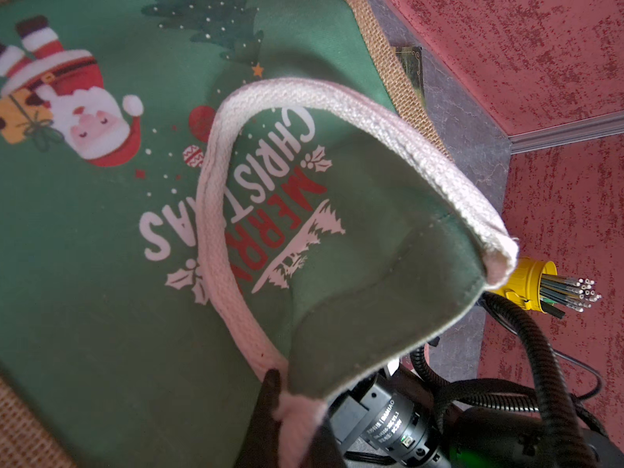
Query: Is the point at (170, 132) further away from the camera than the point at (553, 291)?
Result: no
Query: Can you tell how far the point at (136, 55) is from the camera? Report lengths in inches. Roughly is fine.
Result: about 4 inches
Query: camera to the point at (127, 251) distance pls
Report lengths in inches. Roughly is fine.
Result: about 4 inches
